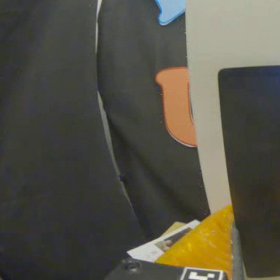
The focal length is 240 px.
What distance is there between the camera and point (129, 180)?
47.53 inches

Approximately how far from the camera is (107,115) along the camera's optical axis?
115.4 cm

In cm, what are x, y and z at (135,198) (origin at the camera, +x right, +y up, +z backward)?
(-4.5, -33.0, -121.3)

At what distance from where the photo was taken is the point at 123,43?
1.024m

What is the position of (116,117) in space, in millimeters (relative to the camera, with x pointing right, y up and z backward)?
(-110, 110, -1125)

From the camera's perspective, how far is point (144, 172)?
3.717 feet

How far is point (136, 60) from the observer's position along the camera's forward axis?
1009mm

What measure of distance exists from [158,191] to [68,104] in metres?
0.582

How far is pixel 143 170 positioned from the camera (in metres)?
1.135

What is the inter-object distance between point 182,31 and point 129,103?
0.421 metres

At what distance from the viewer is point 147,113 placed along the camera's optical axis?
3.392 ft

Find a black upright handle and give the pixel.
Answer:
(255, 151)

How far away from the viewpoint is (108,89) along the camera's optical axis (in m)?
1.117
